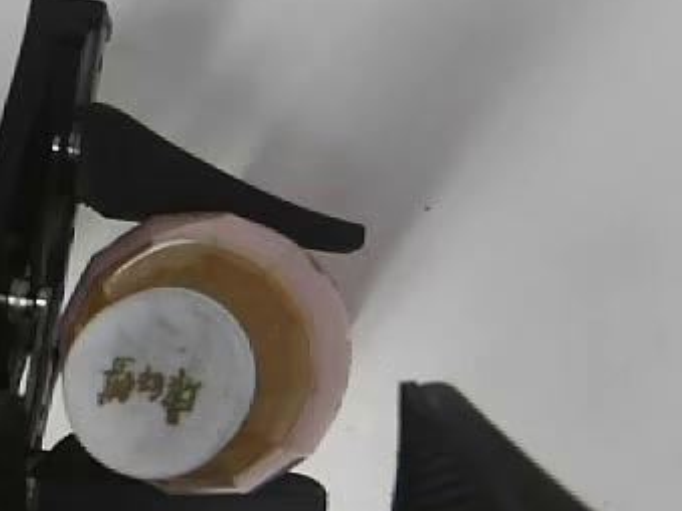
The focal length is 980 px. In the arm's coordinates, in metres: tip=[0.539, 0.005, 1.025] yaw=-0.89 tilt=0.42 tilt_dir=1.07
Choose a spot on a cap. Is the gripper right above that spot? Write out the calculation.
Cap: at (161, 383)
Spot straight below the gripper: (248, 400)
Offset right in the image ≈ -0.014 m
Offset up in the image ≈ 0.002 m
Image right, in the arm's axes = (cos(yaw), sin(yaw)) = (cos(-0.89), sin(-0.89)) = (0.629, -0.777)
Image up, in the arm's axes = (-sin(yaw), cos(yaw)) = (0.777, 0.629)
Move = offset right × image right + offset up × image up = -0.014 × (0.629, -0.777) + 0.002 × (0.777, 0.629) = (-0.007, 0.012) m
Target = tip + move = (0.539, 0.005) + (-0.007, 0.012) = (0.532, 0.017) m
Distance to move = √((-0.007)² + 0.012²) = 0.014 m
Lined up (within 0.02 m)? 0.014 < 0.02, so yes
